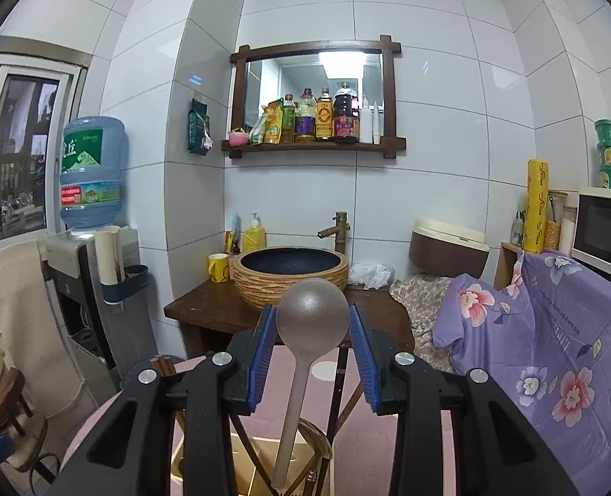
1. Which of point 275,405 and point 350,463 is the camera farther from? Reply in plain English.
That would be point 275,405.
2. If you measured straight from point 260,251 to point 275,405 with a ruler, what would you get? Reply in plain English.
My estimate is 24.9 in.
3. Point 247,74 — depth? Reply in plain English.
Approximately 38.1 in.
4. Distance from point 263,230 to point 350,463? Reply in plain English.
Somewhere around 37.2 in.
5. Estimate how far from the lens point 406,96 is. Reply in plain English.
Estimated at 34.1 in.
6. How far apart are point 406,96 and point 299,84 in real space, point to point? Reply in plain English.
My estimate is 18.3 in.
